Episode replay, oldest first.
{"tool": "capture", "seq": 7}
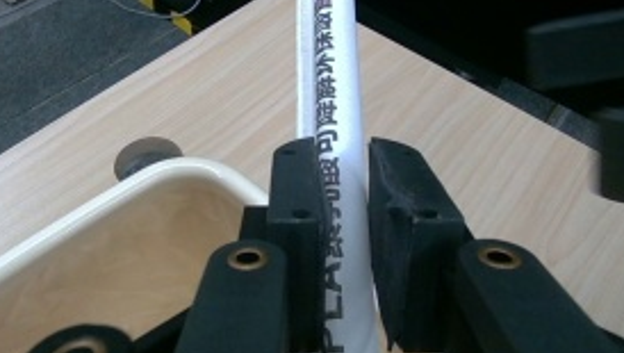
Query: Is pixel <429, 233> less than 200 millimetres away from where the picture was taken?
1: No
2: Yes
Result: 2
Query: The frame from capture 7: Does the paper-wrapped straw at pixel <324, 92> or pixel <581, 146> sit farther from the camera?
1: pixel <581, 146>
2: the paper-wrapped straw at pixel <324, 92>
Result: 1
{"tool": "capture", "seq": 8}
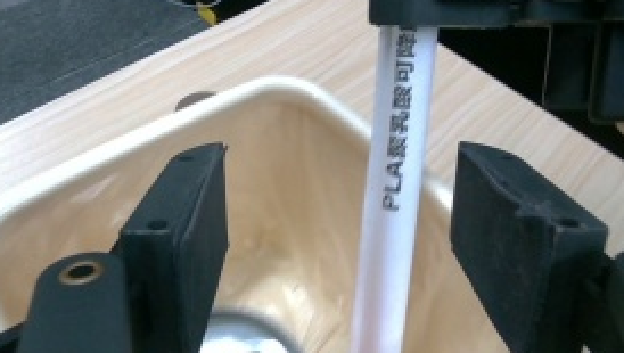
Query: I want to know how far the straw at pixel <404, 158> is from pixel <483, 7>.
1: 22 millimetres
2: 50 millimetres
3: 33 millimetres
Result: 2
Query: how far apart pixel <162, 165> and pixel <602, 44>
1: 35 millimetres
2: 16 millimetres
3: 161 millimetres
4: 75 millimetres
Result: 3
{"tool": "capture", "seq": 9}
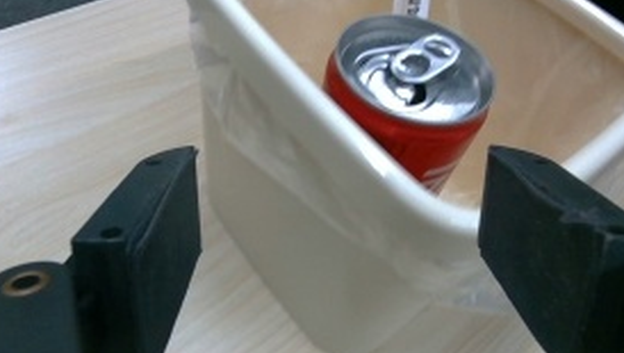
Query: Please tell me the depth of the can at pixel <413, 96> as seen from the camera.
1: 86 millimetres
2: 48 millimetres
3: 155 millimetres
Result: 3
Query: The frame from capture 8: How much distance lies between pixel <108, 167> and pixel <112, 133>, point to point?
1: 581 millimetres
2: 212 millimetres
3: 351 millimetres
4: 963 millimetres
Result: 2
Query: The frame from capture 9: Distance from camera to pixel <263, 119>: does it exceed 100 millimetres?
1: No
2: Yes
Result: 2
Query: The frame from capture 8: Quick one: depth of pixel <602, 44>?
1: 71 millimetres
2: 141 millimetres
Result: 2
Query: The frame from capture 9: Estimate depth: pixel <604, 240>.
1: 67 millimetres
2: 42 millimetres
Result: 1
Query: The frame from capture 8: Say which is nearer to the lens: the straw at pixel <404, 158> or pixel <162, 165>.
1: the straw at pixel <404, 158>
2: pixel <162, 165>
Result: 1
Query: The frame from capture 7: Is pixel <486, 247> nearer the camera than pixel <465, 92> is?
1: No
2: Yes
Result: 2
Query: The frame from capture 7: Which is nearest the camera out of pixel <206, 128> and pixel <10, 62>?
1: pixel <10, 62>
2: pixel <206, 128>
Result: 2
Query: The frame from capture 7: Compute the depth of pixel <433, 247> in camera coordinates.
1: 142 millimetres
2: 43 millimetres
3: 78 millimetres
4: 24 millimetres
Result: 3
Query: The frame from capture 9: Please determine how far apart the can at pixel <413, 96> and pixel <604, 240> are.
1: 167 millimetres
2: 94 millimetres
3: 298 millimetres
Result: 2
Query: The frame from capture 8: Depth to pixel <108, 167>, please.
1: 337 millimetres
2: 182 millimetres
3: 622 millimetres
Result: 2
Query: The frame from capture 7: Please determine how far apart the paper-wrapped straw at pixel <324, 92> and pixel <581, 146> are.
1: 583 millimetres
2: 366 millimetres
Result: 2
